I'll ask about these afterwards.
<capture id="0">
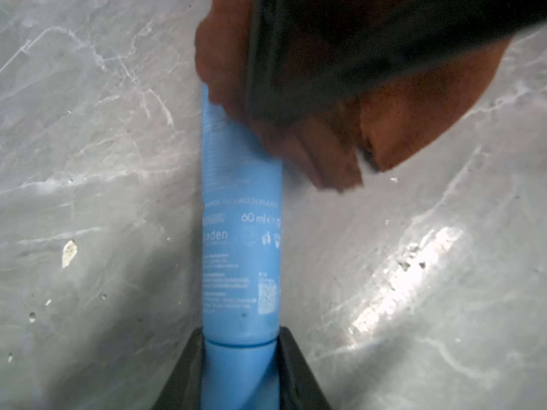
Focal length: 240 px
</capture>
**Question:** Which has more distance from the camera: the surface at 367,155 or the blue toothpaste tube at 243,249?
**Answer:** the surface at 367,155

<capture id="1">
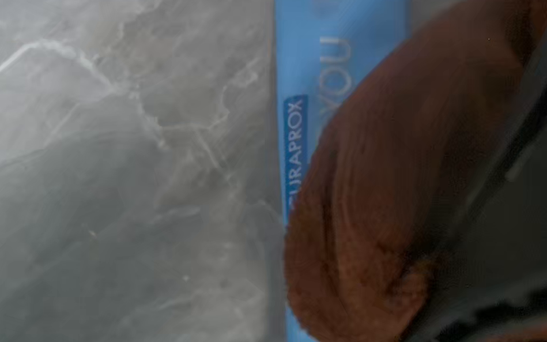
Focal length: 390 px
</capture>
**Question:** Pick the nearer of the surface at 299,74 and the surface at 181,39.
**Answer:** the surface at 299,74

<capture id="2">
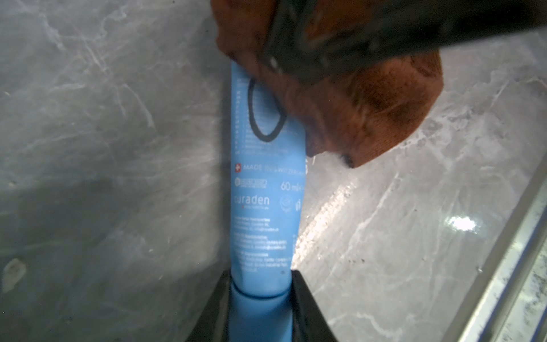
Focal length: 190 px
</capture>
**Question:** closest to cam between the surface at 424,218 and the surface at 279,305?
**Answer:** the surface at 279,305

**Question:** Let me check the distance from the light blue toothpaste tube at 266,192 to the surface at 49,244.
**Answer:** roughly 4.0 inches

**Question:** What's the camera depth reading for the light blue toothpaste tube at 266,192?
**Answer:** roughly 3.3 inches

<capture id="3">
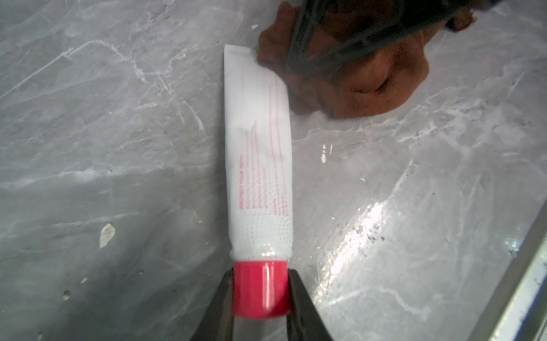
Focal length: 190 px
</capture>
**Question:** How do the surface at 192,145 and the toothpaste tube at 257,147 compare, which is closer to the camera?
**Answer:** the toothpaste tube at 257,147

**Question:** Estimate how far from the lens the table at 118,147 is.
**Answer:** roughly 5.2 inches

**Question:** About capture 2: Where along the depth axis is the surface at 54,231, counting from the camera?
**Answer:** roughly 3.4 inches

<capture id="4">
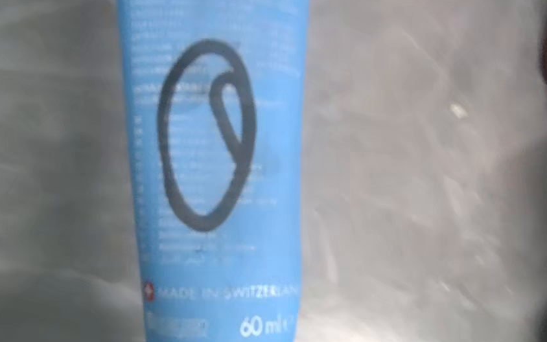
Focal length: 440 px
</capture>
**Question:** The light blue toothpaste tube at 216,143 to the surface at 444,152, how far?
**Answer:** roughly 5.5 inches

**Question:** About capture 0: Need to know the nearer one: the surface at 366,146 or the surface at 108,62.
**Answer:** the surface at 366,146

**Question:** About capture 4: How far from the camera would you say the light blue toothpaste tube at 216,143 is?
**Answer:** roughly 3.3 inches

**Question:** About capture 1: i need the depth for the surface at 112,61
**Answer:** roughly 5.6 inches

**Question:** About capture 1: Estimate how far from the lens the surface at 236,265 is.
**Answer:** roughly 4.7 inches

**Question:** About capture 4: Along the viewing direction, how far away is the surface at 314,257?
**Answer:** roughly 6.5 inches

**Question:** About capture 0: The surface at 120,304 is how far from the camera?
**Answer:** roughly 4.3 inches

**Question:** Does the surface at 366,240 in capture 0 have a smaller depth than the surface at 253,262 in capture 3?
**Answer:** nope

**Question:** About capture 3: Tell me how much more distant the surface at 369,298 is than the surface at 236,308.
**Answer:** roughly 1.1 inches

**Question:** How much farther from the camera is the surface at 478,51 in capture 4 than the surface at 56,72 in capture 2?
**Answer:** 4.7 inches

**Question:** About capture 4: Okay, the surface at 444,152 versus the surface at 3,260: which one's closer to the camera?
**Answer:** the surface at 3,260

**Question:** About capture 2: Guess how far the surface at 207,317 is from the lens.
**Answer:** roughly 2.8 inches

